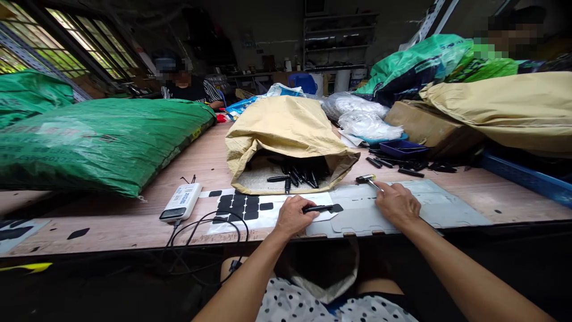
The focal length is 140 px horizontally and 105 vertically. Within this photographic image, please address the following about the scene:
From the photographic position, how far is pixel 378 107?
71.6cm

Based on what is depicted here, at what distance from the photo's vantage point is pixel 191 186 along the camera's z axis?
1.506ft

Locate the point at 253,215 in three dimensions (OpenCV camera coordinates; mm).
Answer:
(-96, 204, 384)

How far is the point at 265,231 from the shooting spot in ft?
1.138

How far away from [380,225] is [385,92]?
32.73 inches

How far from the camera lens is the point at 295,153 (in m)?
0.424

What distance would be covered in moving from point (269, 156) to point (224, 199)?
0.270 metres

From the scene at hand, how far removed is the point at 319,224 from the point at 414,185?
1.142 feet

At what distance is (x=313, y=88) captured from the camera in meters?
2.340

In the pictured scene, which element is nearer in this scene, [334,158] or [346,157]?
[346,157]

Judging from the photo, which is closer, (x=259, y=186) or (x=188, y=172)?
(x=259, y=186)

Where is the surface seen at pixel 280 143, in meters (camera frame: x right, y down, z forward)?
(-0.026, -0.072, 0.466)

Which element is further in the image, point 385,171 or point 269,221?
point 385,171

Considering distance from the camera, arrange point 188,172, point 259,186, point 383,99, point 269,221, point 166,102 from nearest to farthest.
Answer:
point 269,221
point 259,186
point 188,172
point 166,102
point 383,99

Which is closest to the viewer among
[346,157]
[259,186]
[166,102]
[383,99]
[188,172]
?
[346,157]

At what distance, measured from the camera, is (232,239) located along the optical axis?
335mm

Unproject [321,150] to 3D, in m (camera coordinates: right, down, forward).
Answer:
(0.095, -0.035, 0.388)

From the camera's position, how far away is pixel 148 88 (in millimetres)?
2292

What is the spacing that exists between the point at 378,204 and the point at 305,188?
0.656 feet

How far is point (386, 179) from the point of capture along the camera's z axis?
0.465 metres

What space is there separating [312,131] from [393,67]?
0.626 meters

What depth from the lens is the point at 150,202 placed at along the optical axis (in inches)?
18.14

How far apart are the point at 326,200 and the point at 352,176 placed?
0.533ft
